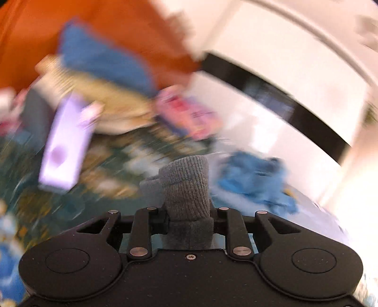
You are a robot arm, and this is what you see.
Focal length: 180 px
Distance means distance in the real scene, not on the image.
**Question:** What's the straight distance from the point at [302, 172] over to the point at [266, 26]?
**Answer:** About 179.3 cm apart.

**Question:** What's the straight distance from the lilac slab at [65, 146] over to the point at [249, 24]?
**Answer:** About 223.5 cm apart.

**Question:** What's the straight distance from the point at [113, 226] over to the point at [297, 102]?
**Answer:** About 207.9 cm apart.

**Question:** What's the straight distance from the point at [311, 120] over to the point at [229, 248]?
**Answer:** About 211.2 cm apart.

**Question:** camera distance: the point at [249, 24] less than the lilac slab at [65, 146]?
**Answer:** No

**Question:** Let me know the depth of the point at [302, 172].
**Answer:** Around 176.2 cm.

